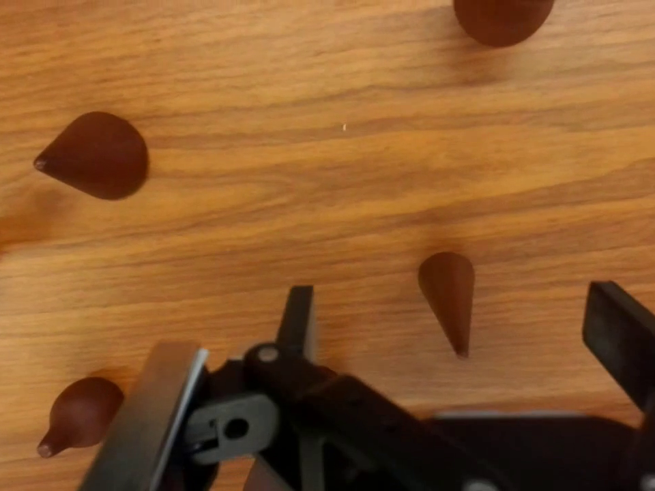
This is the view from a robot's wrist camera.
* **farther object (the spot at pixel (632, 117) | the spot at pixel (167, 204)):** The spot at pixel (167, 204)
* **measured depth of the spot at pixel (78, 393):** 0.258 metres
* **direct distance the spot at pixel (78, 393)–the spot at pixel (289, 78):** 0.185 metres
